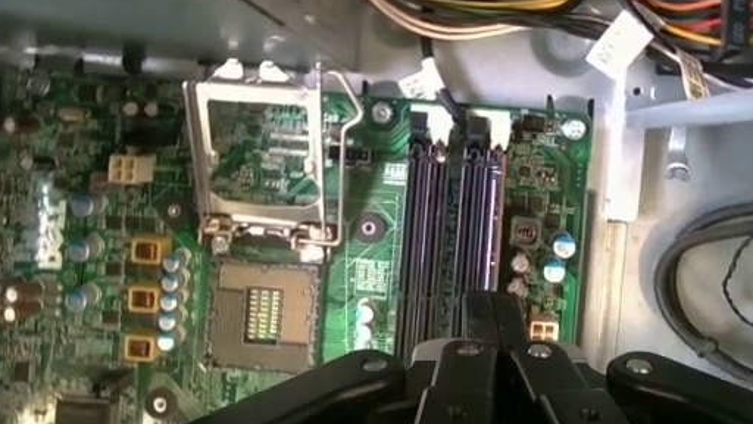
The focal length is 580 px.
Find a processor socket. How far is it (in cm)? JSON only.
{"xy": [266, 306], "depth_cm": 22.0}
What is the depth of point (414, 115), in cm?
20.5
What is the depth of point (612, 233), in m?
0.232
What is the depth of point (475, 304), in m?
0.156
